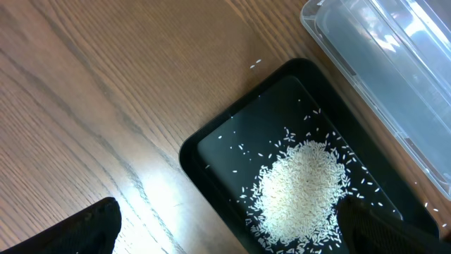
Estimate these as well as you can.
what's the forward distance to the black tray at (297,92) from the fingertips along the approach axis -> 209 millimeters
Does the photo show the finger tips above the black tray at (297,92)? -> no
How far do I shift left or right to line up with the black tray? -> right: 88 millimeters
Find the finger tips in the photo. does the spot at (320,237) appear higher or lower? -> lower
